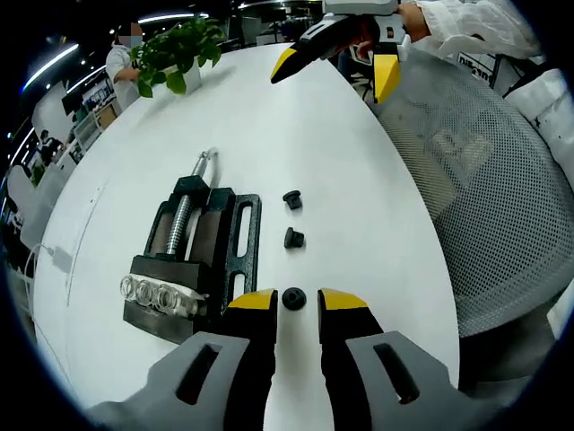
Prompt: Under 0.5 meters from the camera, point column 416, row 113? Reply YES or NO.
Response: YES

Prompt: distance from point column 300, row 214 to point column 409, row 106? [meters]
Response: 0.255 meters

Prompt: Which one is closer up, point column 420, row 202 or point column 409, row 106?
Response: Point column 420, row 202

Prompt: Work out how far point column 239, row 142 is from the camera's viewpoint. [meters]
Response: 0.267 meters

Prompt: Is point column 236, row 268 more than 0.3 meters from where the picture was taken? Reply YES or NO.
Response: NO

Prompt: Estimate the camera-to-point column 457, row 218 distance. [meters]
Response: 0.155 meters

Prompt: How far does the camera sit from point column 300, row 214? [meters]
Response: 0.187 meters

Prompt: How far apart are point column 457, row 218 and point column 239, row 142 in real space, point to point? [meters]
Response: 0.310 meters

